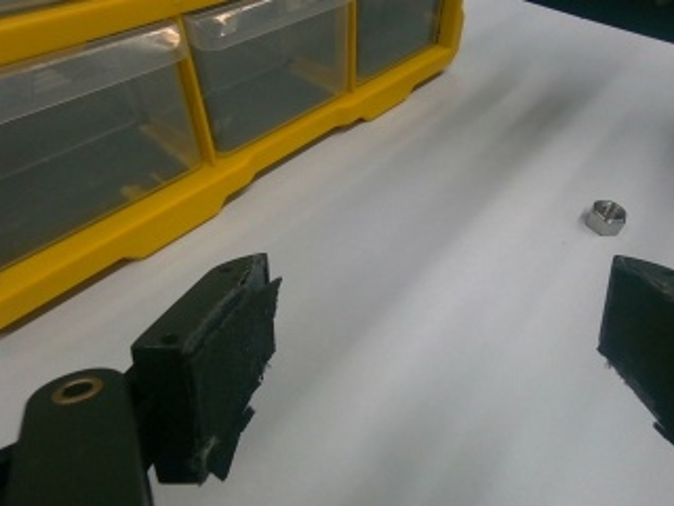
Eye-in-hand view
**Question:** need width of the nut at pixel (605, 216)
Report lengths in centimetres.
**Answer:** roughly 2.2 cm

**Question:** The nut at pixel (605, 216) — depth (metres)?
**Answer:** roughly 0.292 m

